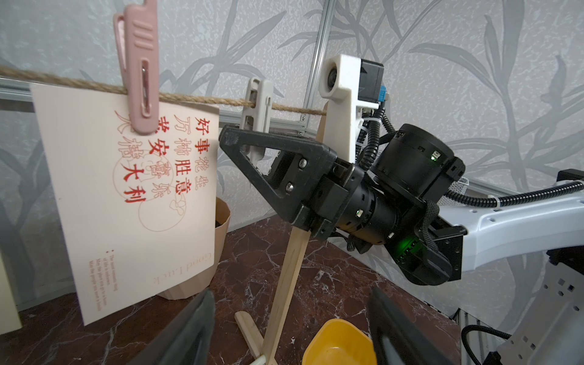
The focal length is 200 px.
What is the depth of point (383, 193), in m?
0.222
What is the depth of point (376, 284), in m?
0.668
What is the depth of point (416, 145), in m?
0.195
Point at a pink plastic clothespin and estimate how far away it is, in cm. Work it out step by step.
Pixel: (138, 69)
Edge pixels: (120, 68), (158, 66)
Size in the image = √((158 - 120)² + (68 - 66)²) = 38 px
True size ≈ 2.0 cm
Depth = focal length · true size / size in the image = 200 · 2.0 / 38 = 10.5 cm
